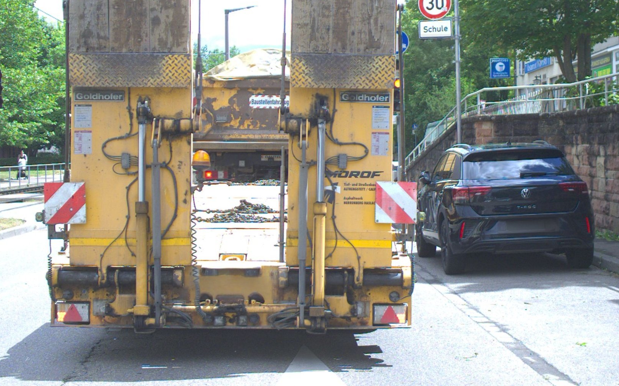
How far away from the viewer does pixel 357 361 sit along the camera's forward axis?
9.53 meters

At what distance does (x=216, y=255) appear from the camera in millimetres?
9551

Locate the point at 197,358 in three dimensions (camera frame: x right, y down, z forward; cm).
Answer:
(-82, 121, 961)

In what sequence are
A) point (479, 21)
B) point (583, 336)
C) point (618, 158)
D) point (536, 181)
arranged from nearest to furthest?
point (583, 336), point (536, 181), point (618, 158), point (479, 21)

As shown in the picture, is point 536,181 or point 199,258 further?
point 536,181

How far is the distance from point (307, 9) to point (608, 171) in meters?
11.1

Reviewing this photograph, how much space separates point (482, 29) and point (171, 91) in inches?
712

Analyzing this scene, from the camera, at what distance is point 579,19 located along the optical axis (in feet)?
84.8

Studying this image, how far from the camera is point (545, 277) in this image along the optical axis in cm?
1533

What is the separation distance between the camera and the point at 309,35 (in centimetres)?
886

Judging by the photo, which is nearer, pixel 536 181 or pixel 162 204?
pixel 162 204

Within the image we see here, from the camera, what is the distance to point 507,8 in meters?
25.5

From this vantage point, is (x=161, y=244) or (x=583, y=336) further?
(x=583, y=336)

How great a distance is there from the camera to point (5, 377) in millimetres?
8760

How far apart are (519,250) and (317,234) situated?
6.68 metres

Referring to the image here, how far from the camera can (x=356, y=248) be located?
29.5 feet

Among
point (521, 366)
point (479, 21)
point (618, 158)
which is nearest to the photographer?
point (521, 366)

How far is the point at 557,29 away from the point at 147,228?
1791 cm

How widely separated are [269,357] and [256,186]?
7722 mm

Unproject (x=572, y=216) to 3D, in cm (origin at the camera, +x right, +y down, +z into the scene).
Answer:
(303, 27, 1513)

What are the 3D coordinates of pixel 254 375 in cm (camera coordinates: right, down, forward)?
(-38, 123, 885)

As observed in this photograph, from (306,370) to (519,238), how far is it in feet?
21.1

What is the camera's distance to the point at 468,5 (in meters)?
27.9
